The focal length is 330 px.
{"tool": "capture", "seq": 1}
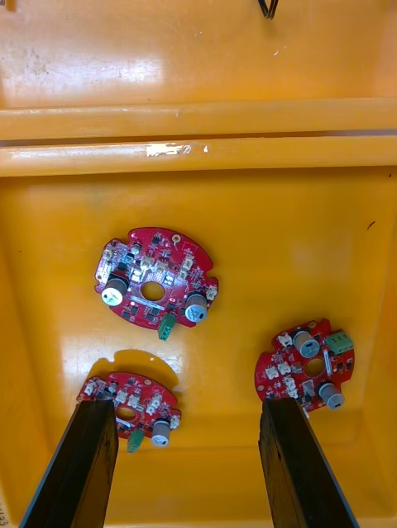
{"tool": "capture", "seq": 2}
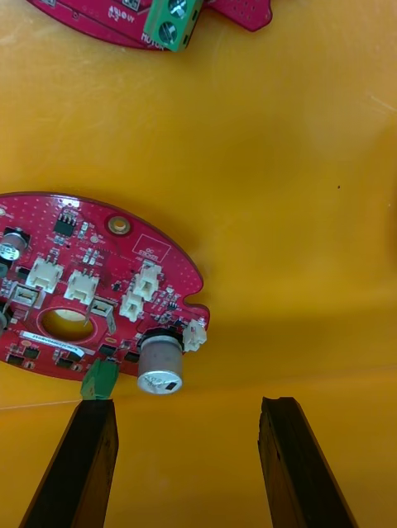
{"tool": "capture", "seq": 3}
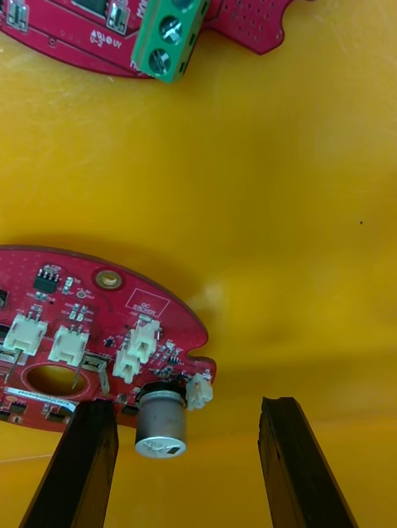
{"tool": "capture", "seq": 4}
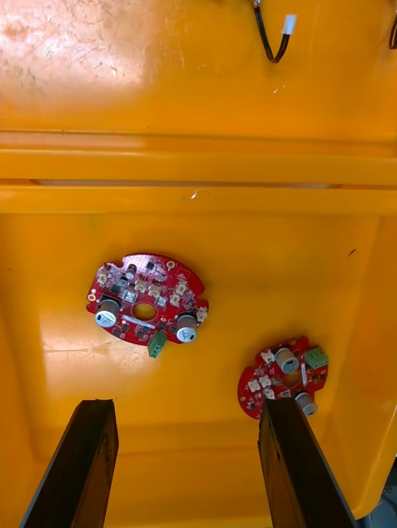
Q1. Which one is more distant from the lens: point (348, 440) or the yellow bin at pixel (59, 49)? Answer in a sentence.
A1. It would be point (348, 440).

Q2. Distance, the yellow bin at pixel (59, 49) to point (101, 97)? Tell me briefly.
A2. approx 3.5 cm

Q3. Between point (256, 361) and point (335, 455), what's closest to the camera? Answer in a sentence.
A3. I'd say point (256, 361).

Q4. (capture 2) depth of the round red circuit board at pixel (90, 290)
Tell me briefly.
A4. Depth: 10.0 cm.

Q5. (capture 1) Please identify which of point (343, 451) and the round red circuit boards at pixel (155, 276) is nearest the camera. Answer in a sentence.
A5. Pretty sure it's the round red circuit boards at pixel (155, 276).

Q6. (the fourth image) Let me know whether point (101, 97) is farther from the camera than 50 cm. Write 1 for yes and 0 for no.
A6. 0

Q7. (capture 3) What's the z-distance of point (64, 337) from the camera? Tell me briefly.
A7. Depth: 8.7 cm.

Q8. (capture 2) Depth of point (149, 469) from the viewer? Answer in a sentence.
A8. The depth is 13.0 cm.

